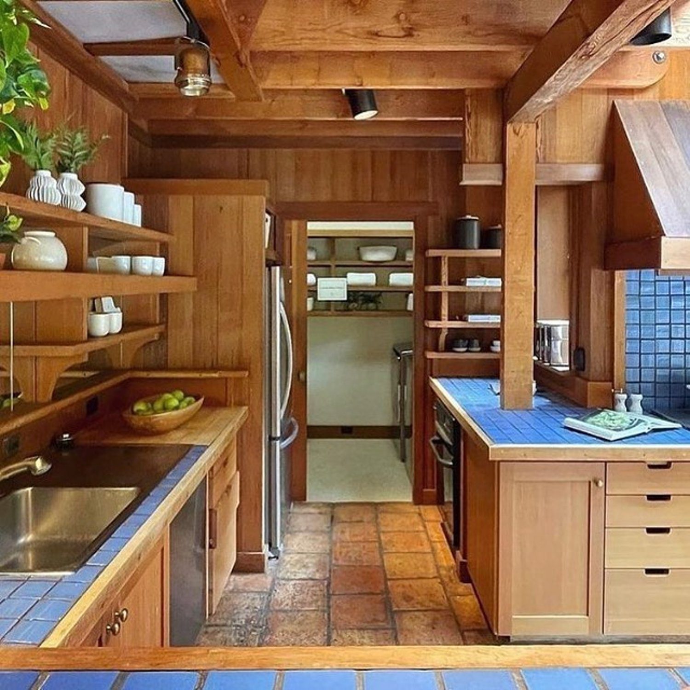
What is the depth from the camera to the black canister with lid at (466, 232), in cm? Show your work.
Edge pixels: (467, 214), (467, 249)
Real size parallel to the image plane ≈ 22.5 cm
Size in the image = 249 - 214 = 35 px
Focal length ≈ 690 px
Depth = focal length × real size / size in the image = 690 × 22.5 / 35 = 443.6 cm
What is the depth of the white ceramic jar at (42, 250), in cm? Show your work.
Edge pixels: (10, 252), (67, 252)
Real size parallel to the image plane ≈ 16.4 cm
Size in the image = 67 - 10 = 57 px
Depth = focal length × real size / size in the image = 690 × 16.4 / 57 = 198.5 cm
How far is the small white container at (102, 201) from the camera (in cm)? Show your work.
Edge pixels: (85, 200), (123, 200)
Real size parallel to the image plane ≈ 14.5 cm
Size in the image = 123 - 85 = 38 px
Depth = focal length × real size / size in the image = 690 × 14.5 / 38 = 263.3 cm
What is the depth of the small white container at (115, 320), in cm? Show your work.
Edge pixels: (115, 309), (115, 334)
Real size parallel to the image plane ≈ 9.8 cm
Size in the image = 334 - 309 = 25 px
Depth = focal length × real size / size in the image = 690 × 9.8 / 25 = 270.5 cm
